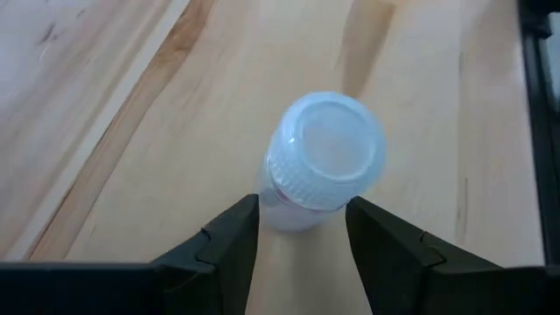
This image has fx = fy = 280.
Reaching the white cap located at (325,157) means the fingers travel 2 millimeters right, 29 millimeters up and 21 millimeters back.
